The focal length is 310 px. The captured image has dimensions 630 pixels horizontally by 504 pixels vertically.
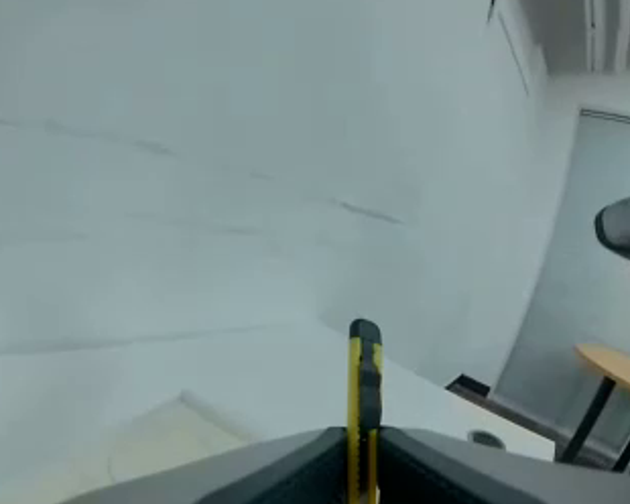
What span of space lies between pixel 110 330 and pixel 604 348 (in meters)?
2.255

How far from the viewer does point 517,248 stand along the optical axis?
1903 millimetres

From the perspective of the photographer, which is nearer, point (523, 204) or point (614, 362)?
point (614, 362)

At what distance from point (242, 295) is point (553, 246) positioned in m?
2.088

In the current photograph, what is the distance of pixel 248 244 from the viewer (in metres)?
0.593

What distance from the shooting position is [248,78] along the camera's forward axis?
0.500 meters

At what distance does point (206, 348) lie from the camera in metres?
0.519

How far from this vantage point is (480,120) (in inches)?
45.60

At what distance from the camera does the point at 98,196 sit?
39.8cm

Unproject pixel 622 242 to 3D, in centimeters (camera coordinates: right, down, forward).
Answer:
(16.2, -0.8, 11.6)

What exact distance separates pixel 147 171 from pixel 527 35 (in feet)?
6.981

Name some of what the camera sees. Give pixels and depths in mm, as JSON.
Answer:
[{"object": "knife", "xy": [360, 452], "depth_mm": 95}]

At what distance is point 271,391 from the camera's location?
1.436 ft

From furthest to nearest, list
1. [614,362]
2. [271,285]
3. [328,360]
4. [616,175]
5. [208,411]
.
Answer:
[616,175]
[614,362]
[271,285]
[328,360]
[208,411]

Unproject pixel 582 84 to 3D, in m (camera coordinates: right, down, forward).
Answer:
(1.939, -1.326, 1.649)

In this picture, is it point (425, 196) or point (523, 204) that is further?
point (523, 204)

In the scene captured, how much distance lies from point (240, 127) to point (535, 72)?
2.174 metres

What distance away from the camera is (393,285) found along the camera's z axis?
3.284 ft
